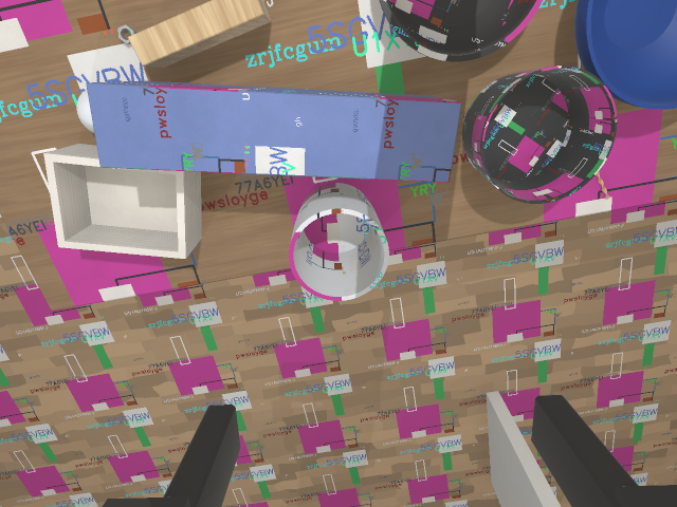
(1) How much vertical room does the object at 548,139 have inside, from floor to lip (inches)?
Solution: 2.5
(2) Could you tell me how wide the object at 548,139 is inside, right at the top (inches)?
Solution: 4.2
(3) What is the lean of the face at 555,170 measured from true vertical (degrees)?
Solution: 4
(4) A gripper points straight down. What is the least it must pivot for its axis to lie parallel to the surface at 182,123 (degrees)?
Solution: 90
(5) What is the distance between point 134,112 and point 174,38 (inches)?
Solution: 3.0
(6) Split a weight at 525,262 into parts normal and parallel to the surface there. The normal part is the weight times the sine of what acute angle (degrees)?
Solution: 90
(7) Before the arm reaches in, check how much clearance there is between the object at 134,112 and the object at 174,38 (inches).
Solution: 0.5
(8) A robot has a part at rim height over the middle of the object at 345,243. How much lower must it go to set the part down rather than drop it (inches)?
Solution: 3.6
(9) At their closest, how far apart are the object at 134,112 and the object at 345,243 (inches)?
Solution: 1.0
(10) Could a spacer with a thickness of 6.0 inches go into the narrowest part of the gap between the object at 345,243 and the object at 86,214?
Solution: nope
